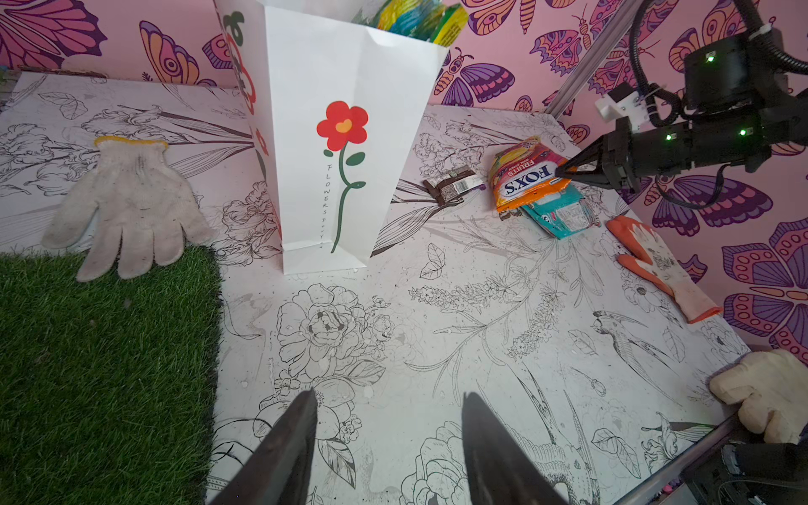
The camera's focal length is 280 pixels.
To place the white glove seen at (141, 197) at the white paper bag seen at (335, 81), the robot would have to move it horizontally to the right in the image.
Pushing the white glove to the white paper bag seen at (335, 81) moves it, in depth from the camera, closer
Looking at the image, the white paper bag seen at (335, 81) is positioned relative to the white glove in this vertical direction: up.
